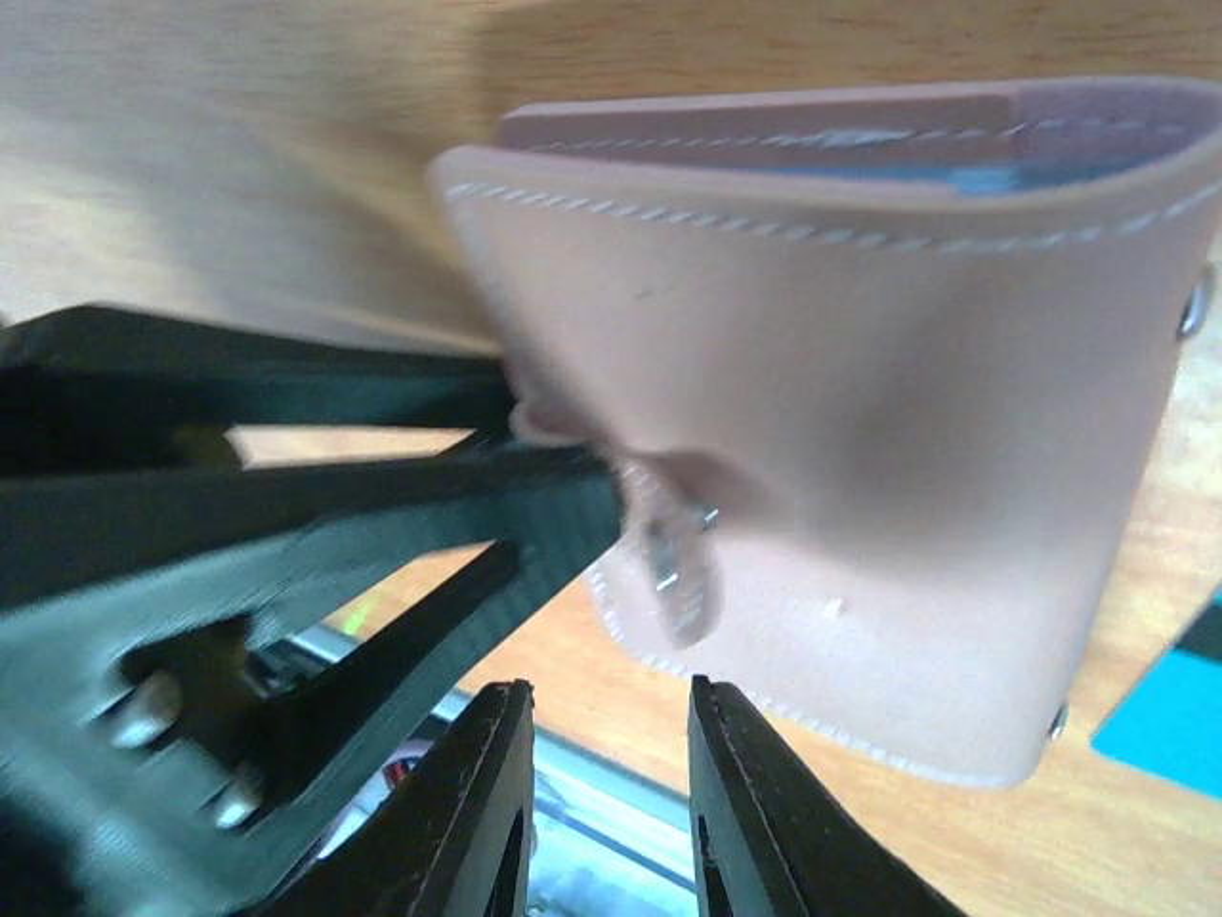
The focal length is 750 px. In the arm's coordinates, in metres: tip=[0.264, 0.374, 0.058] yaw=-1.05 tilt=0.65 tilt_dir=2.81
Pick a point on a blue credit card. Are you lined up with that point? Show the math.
Blue credit card: pixel (1165, 730)
Going straight down, the gripper lands at: (691, 582)
Offset right in the image ≈ 0.071 m
Offset up in the image ≈ -0.020 m
Image right, in the arm's axes = (cos(yaw), sin(yaw)) = (cos(-1.05), sin(-1.05)) = (0.498, -0.867)
Image up, in the arm's axes = (-sin(yaw), cos(yaw)) = (0.867, 0.498)
Move = offset right × image right + offset up × image up = 0.071 × (0.498, -0.867) + (-0.020) × (0.867, 0.498) = (0.018, -0.072) m
New position = tip + move = (0.264, 0.374) + (0.018, -0.072) = (0.282, 0.302) m
Length of the move = √(0.018² + (-0.072)²) = 0.074 m
Lined up (within 0.02 m)? 0.074 ≥ 0.02, so no
